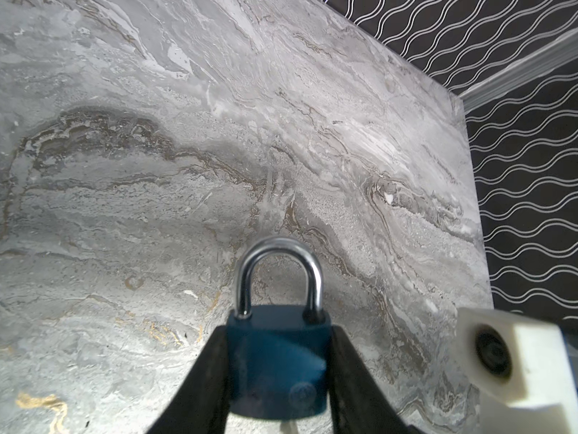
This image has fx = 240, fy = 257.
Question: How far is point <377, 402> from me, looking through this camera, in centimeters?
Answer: Roughly 6 cm from the viewpoint.

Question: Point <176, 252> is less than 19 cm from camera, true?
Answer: no

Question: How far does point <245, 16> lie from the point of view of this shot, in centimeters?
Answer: I'd estimate 33 cm.

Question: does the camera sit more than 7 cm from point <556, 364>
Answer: yes

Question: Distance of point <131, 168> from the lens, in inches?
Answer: 9 in or so.

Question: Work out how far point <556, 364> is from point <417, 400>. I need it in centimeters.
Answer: Looks like 34 cm.

